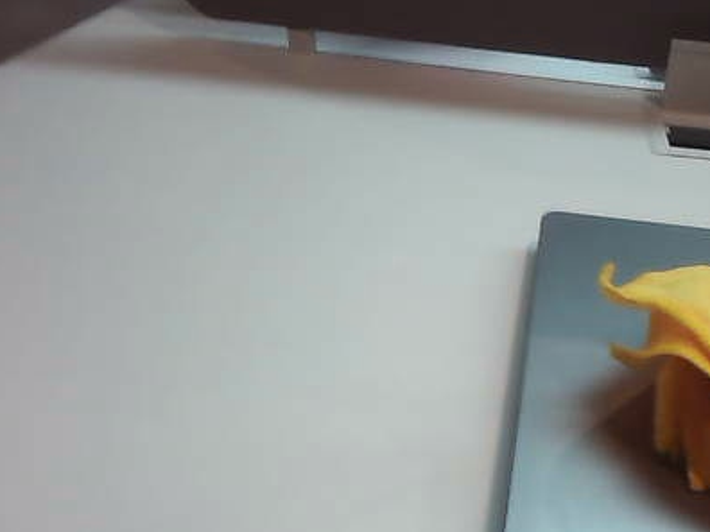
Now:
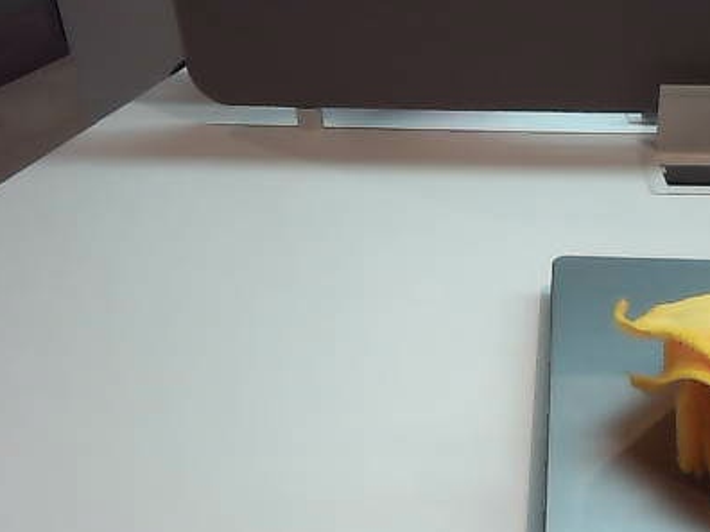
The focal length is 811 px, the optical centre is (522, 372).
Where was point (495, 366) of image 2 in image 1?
[473, 322]
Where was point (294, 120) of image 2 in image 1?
[285, 42]
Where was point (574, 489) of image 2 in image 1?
[543, 462]
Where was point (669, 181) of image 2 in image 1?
[672, 142]
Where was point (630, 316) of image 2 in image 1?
[616, 281]
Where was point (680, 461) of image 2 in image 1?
[656, 440]
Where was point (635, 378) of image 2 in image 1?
[616, 349]
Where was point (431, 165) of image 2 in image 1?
[424, 104]
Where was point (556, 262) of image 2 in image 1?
[546, 217]
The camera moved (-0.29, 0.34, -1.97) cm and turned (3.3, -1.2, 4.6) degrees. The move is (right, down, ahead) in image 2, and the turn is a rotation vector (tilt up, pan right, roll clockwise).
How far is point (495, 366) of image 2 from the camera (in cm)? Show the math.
In image 1: (473, 322)
Lens distortion: small
Without the rotation = (473, 322) rotated by (-3.3, 1.2, -4.6) degrees = (488, 372)
Disparity in x = 488 - 495 = -7 px, too small to triangulate
Estimated depth ≈ 42.3 cm
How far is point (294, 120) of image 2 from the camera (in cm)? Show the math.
In image 1: (285, 42)
Lens distortion: small
Without the rotation = (285, 42) rotated by (-3.3, 1.2, -4.6) degrees = (285, 116)
Disparity in x = 285 - 294 = -9 px, too small to triangulate
Estimated depth ≈ 83.4 cm
